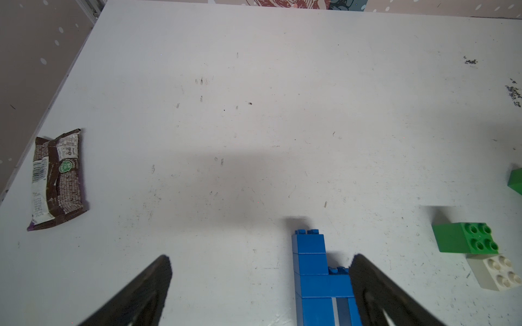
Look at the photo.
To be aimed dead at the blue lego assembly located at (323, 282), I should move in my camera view down.
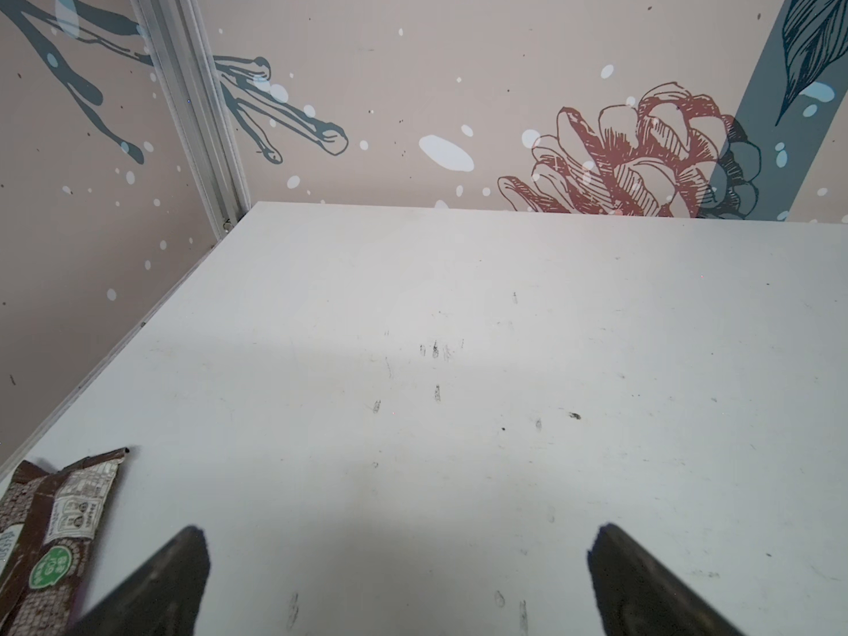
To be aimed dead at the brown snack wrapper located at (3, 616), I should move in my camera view down.
